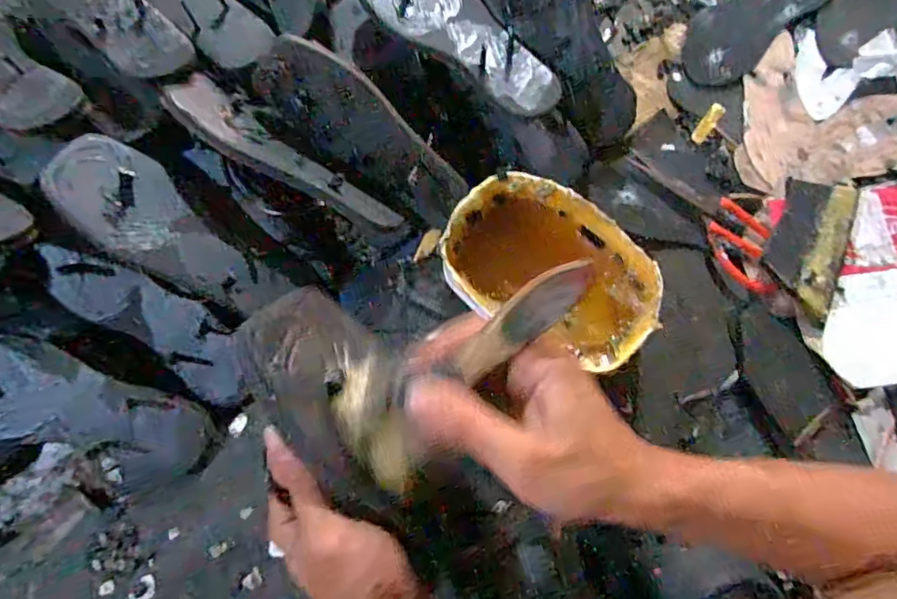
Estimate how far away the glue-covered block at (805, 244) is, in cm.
55.6
